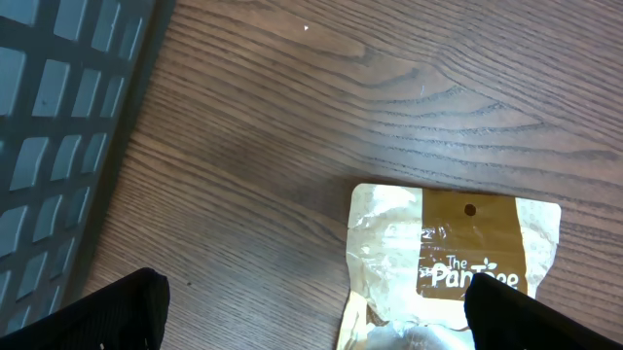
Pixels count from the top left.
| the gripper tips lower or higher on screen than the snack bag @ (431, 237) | Lower |
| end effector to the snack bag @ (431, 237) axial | 3.3in |
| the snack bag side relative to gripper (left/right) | Right |
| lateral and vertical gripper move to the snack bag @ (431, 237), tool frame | Right by 2.8in, down by 1.8in |
